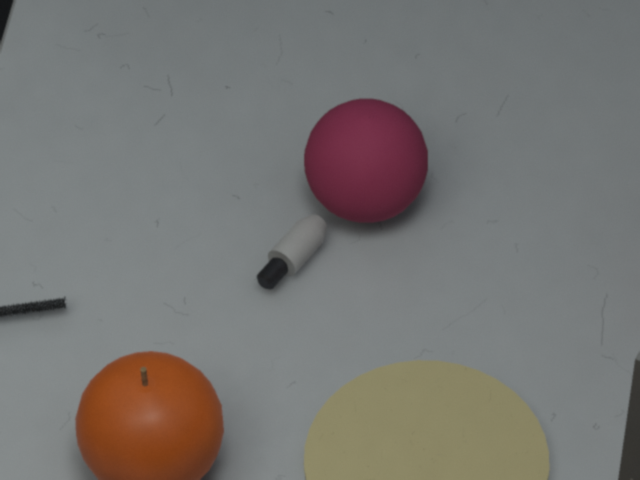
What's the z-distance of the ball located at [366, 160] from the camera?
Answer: approximately 109.1 cm
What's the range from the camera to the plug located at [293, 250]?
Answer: approximately 110.4 cm
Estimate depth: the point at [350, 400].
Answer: approximately 106.3 cm
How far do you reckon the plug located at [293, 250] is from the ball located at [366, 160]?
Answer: approximately 5.3 cm
